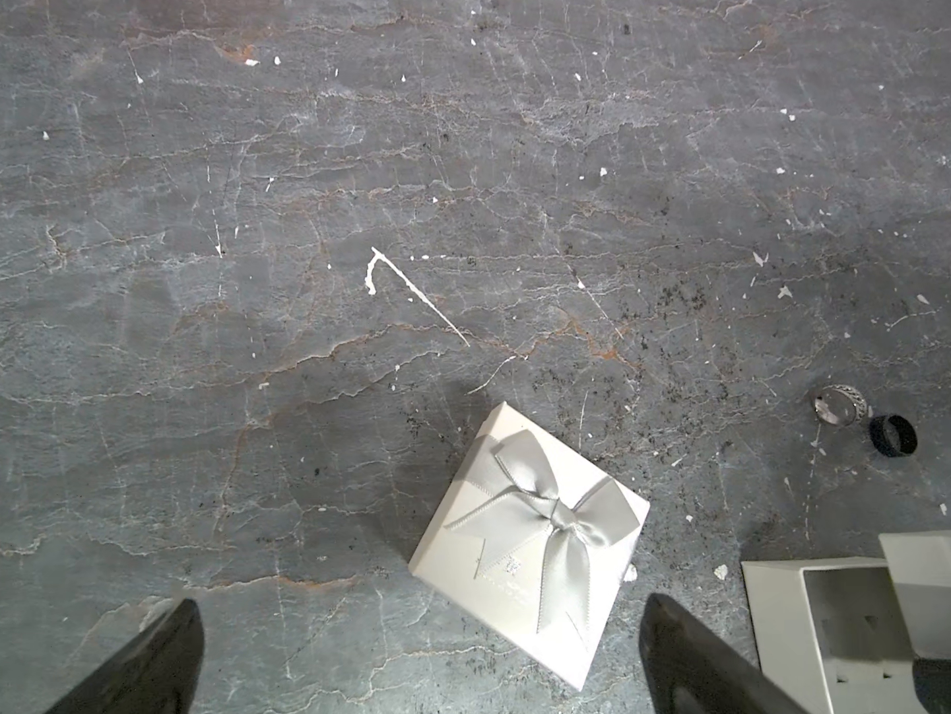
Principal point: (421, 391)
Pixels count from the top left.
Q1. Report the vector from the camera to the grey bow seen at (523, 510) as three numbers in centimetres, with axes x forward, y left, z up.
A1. (17.4, -4.0, -4.8)

